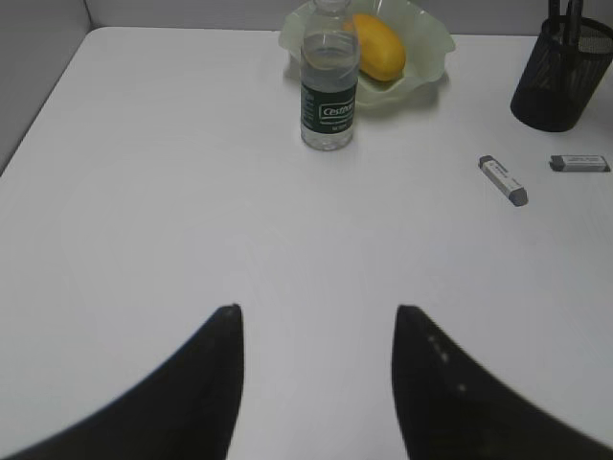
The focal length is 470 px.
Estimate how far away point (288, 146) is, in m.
0.522
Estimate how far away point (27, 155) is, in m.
0.500
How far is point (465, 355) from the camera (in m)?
0.093
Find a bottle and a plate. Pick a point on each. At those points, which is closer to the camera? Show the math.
Bottle: pixel (328, 92), depth ≈ 46.3 cm
Plate: pixel (431, 68), depth ≈ 57.2 cm
Depths: 46.3 < 57.2
Closer: bottle
